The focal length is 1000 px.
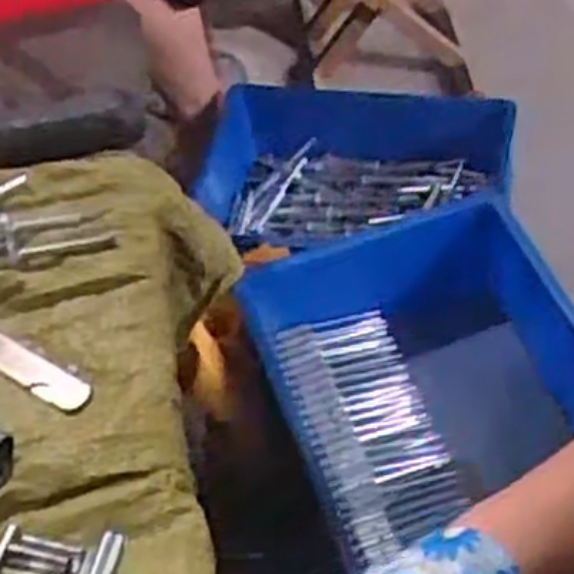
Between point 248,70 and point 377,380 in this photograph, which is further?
point 248,70

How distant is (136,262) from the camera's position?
0.597 metres

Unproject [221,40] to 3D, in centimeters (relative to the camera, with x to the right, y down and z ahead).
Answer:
(-11.2, -42.4, 173.2)

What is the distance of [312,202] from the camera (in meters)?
1.492

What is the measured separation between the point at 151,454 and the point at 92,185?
0.210 metres

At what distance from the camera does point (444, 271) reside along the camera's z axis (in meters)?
1.077

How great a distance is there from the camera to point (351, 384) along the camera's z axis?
104.7 centimetres

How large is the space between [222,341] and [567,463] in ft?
2.152

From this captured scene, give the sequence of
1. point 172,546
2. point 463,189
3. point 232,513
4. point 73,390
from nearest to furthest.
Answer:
point 172,546
point 73,390
point 232,513
point 463,189

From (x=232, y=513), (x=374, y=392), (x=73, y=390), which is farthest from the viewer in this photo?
(x=374, y=392)

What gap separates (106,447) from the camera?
1.661 ft

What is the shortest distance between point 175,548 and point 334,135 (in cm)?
106.0

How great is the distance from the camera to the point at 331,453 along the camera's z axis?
3.249ft

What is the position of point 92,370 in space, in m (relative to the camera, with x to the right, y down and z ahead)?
(-0.104, 0.044, 0.548)

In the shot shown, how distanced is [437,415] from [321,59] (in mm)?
930

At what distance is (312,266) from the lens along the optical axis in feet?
3.431

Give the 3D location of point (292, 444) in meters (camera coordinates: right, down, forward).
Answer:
(0.006, 0.155, 0.987)

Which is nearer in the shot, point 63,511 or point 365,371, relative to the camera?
point 63,511

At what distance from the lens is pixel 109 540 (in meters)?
0.480

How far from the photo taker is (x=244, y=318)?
1.036m

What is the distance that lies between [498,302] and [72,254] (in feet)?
1.990

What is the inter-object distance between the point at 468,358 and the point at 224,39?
87.9 centimetres

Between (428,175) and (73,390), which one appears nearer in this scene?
(73,390)
